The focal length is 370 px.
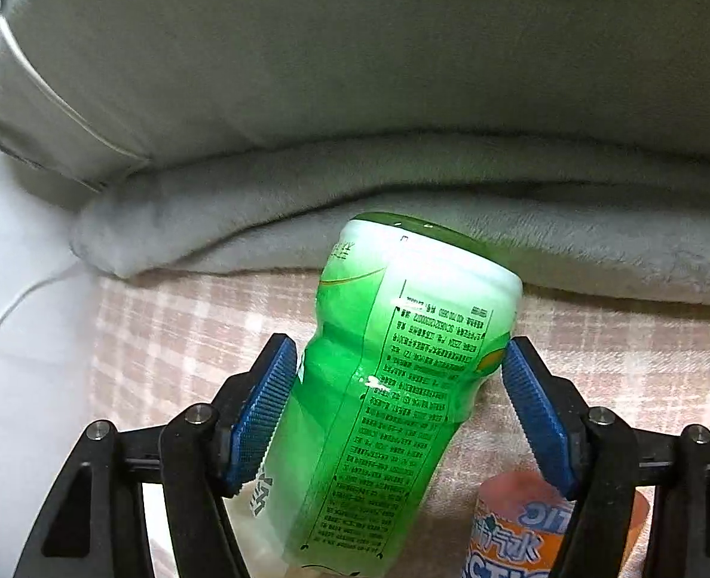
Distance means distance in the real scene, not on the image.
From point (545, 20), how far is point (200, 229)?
18.9 centimetres

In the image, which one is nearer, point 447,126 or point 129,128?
point 447,126

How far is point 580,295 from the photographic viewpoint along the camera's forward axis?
134mm

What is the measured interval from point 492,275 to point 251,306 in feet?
0.485

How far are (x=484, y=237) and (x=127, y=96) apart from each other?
156 millimetres

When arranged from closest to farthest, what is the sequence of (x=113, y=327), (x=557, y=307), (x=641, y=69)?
(x=641, y=69) < (x=557, y=307) < (x=113, y=327)

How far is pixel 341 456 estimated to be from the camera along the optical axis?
9.3 centimetres

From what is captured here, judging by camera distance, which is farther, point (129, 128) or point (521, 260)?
point (129, 128)

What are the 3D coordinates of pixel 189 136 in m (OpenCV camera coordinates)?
(-0.083, -0.072, 0.157)

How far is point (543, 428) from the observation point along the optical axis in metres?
0.078

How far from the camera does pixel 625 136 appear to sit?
0.084 metres

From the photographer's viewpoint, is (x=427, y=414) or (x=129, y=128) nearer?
(x=427, y=414)

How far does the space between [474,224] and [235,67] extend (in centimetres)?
9.6

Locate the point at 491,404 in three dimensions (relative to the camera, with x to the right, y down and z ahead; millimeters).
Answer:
(57, 51, 145)

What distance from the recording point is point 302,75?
0.327 feet

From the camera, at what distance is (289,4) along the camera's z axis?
0.227ft

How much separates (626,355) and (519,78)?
117 mm

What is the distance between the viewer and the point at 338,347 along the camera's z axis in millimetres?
99

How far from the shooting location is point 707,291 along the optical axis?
8.3 centimetres

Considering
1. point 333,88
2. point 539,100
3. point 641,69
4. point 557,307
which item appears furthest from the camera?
point 557,307

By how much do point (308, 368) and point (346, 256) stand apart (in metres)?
0.035

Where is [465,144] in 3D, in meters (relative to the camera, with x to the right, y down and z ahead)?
(0.037, -0.049, 0.115)

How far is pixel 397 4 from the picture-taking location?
6.4 cm
